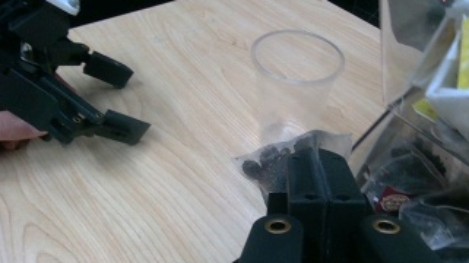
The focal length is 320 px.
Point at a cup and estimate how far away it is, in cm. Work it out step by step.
Location: (298, 59)
Opposite edges: (257, 88), (333, 81)
Size in pixels = √((333 - 257)² + (88 - 81)²) = 76 px
Actual size ≈ 6.0 cm
Distance = focal length · actual size / size in pixels = 320 · 6.0 / 76 = 25.3 cm
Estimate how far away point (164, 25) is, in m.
0.420
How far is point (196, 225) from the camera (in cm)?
24.3
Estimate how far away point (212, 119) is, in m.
0.317
